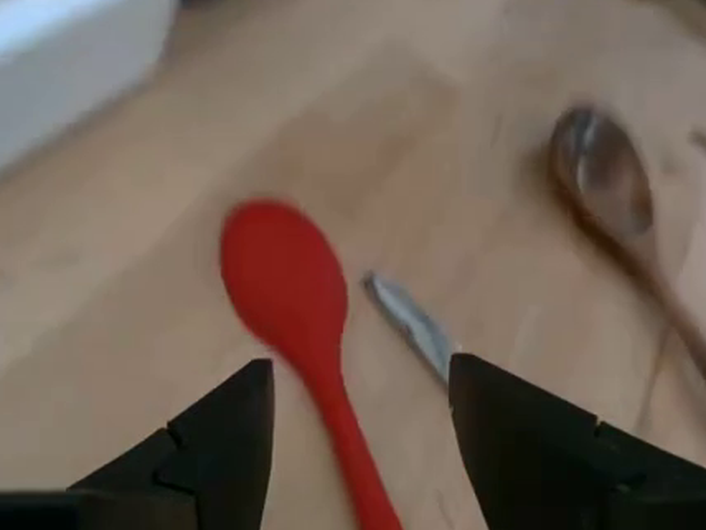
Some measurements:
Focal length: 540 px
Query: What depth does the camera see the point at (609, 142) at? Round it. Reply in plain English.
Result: About 11 in.
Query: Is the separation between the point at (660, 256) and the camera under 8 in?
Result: no
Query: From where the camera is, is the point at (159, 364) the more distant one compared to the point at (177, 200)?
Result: no
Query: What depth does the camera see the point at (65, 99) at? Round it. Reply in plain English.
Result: Looks like 7 in.
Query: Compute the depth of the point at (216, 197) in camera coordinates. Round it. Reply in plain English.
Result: The depth is 8 in.
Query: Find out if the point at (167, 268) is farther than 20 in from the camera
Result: no
